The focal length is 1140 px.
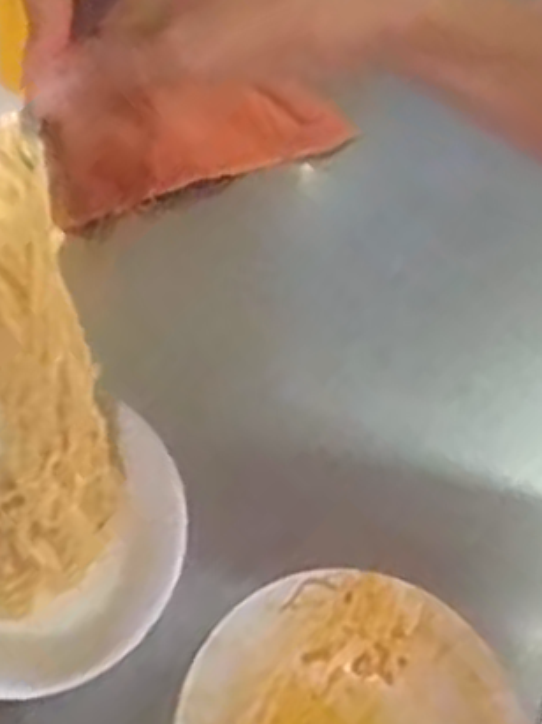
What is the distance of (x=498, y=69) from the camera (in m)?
0.385

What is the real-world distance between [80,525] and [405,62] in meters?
0.294

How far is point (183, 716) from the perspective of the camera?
54.8cm

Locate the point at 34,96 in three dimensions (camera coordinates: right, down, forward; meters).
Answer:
(-0.083, -0.092, 0.386)

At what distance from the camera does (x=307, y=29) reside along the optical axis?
0.363 meters

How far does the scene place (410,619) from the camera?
0.579 m

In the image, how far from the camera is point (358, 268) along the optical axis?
2.342 ft

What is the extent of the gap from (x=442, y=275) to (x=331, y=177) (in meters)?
0.093

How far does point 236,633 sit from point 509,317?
26.7cm

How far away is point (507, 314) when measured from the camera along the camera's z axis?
713 millimetres

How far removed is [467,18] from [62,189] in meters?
0.395

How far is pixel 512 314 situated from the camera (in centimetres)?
71.2

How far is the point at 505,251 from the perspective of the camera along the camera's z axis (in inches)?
28.22

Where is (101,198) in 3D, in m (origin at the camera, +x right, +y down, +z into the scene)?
(-0.110, -0.105, 0.725)

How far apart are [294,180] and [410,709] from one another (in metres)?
0.316

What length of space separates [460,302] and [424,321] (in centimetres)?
2.5

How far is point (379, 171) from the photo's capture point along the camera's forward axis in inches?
28.50

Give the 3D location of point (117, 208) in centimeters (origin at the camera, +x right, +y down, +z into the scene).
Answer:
(-10.0, -9.9, 73.1)
